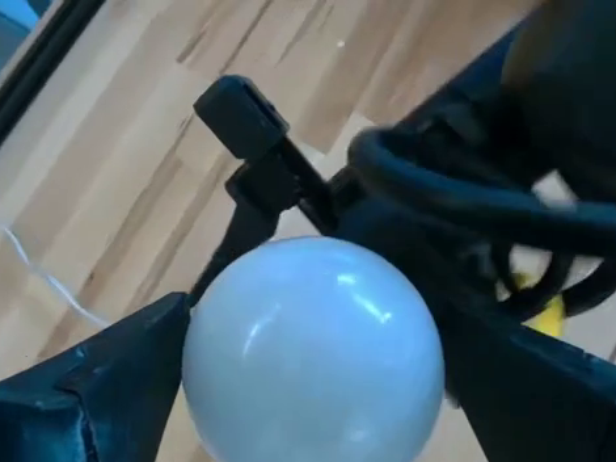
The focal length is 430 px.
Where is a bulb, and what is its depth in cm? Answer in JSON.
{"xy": [315, 365], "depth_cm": 8.2}
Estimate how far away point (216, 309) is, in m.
0.092
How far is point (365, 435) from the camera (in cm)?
8.1
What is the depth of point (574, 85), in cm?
11.7
